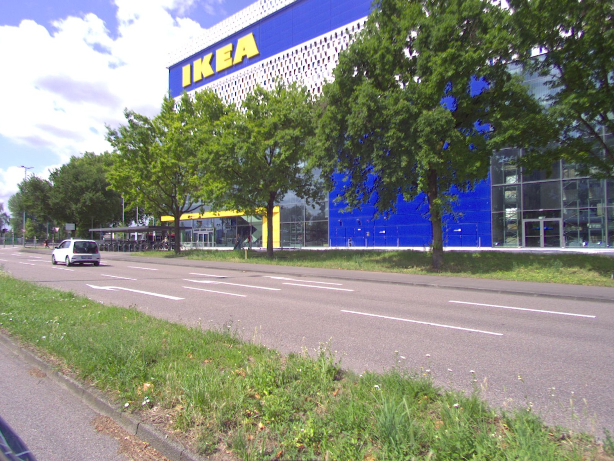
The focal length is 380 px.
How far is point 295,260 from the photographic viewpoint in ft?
87.8

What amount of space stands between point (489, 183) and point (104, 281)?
1209 inches

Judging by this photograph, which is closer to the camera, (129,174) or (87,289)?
(87,289)

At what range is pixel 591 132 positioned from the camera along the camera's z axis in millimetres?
15170

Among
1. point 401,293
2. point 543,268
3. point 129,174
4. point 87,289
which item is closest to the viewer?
point 87,289

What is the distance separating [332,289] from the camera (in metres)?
12.6

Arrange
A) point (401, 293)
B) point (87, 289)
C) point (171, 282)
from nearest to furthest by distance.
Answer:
point (87, 289) → point (401, 293) → point (171, 282)

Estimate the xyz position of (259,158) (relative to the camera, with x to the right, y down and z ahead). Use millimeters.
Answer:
(-2850, -4262, 23054)

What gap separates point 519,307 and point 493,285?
187 inches

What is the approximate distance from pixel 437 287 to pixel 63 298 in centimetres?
1154

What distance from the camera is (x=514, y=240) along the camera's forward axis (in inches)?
1266

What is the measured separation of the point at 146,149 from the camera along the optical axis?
107 ft

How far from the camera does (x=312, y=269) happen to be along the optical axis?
21.1 metres

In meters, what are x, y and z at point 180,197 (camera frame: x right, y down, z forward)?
(-10.06, -2.58, 30.27)

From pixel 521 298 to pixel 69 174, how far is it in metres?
51.5

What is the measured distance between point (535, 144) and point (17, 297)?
19.6m

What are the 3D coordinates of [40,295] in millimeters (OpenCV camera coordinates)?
(-5739, 1356, 8075)

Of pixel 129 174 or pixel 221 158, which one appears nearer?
pixel 221 158

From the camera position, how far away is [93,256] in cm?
2035

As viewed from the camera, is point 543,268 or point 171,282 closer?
point 171,282

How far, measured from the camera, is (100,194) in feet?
152

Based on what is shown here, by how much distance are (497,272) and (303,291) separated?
34.0ft

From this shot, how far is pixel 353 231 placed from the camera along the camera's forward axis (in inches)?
1622
